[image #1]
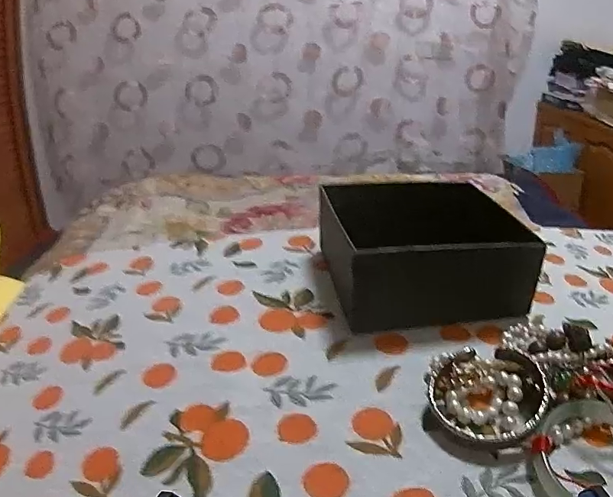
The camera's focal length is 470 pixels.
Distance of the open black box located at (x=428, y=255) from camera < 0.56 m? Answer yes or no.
yes
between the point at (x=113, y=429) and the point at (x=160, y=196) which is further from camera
The point at (x=160, y=196), by depth.
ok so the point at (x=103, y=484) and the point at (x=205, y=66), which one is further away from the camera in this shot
The point at (x=205, y=66) is deeper.
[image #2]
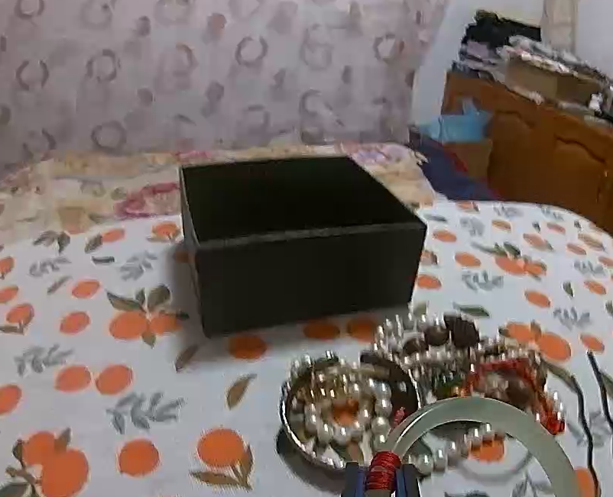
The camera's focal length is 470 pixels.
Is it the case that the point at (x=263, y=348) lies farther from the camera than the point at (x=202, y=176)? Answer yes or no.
no
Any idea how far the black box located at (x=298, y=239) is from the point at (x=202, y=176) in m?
I get 0.13 m.
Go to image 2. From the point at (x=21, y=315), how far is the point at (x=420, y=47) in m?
It's about 2.23 m.
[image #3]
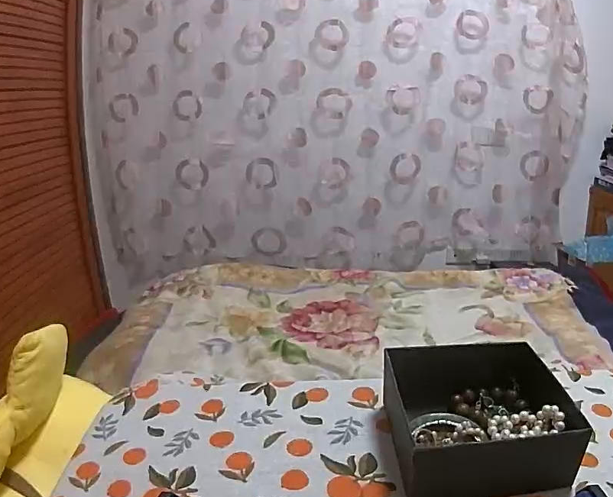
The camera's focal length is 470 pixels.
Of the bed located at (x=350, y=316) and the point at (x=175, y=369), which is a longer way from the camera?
The bed located at (x=350, y=316) sits farther back.
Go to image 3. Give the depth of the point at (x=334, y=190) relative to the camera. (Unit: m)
The point at (x=334, y=190) sits about 2.18 m away.
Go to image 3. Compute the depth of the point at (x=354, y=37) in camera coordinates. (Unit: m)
That's 1.99 m.
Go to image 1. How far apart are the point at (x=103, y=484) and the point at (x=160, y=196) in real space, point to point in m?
~1.23 m
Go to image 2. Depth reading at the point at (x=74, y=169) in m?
Roughly 1.27 m.
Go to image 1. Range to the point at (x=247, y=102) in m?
Estimated at 2.08 m.
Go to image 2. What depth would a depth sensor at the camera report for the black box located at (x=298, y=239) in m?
Close to 0.24 m.
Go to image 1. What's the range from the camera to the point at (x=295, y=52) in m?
Somewhere near 2.01 m.
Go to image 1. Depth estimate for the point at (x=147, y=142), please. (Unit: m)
It's roughly 2.10 m from the lens.
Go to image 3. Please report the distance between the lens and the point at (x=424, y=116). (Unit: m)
2.07 m from the camera.
